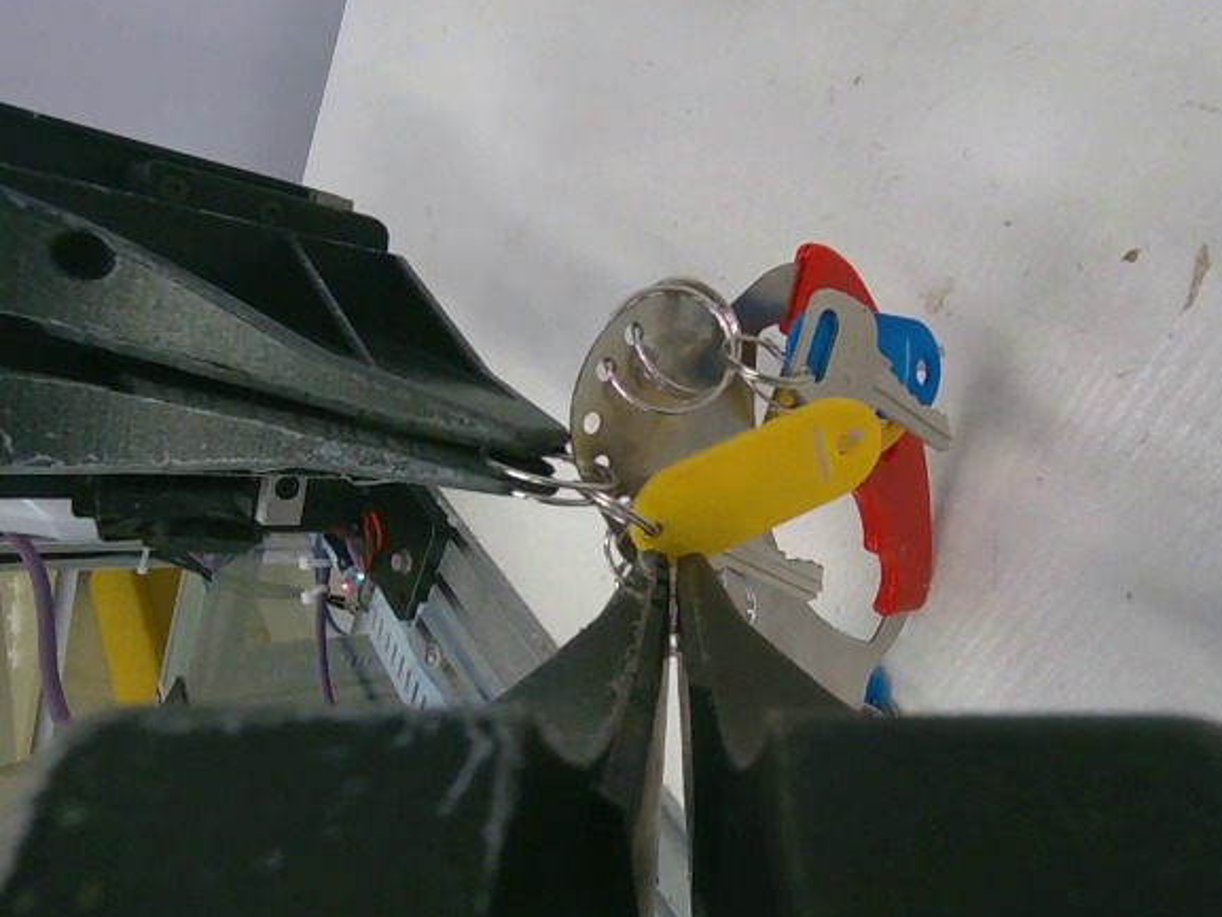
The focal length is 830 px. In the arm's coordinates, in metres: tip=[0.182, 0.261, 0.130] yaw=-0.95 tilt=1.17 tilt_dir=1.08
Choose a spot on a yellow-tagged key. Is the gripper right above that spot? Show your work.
Yellow-tagged key: pixel (755, 481)
Where the gripper would land: (795, 566)
Error right in the image ≈ 0.015 m (measured parallel to the ground, though from here the point appears left of the landing spot)
Error up in the image ≈ 0.015 m
Image right, in the arm's axes = (cos(yaw), sin(yaw)) = (cos(-0.95), sin(-0.95)) = (0.582, -0.813)
Image up, in the arm's axes = (-sin(yaw), cos(yaw)) = (0.813, 0.582)
Move = error right × image right + error up × image up = 0.015 × (0.582, -0.813) + 0.015 × (0.813, 0.582) = (0.021, -0.003) m
Target = tip + move = (0.182, 0.261) + (0.021, -0.003) = (0.203, 0.258) m
Distance to move = √(0.021² + (-0.003)²) = 0.021 m
Lined up (within 0.02 m)? 0.021 ≥ 0.02, so no
